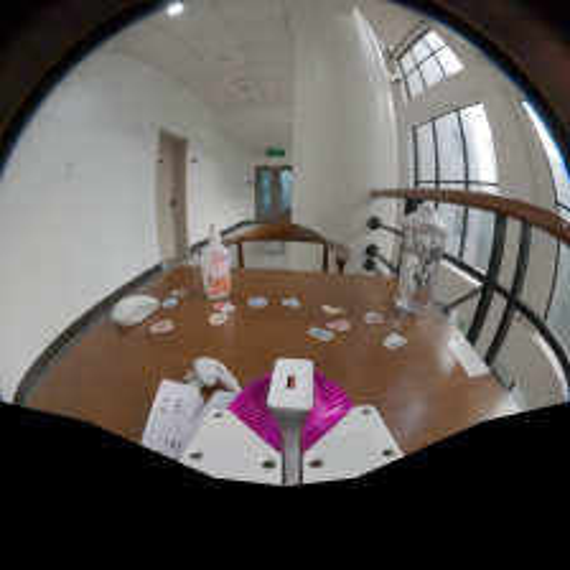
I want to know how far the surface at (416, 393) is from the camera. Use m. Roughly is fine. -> I'd estimate 0.21 m.
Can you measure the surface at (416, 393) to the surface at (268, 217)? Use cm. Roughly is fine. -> My estimate is 817 cm.
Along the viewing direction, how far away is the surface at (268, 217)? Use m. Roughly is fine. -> Around 7.92 m.
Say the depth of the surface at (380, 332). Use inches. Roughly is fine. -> It's roughly 13 in from the lens.
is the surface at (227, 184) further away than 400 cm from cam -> yep
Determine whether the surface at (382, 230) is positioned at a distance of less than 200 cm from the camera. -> yep
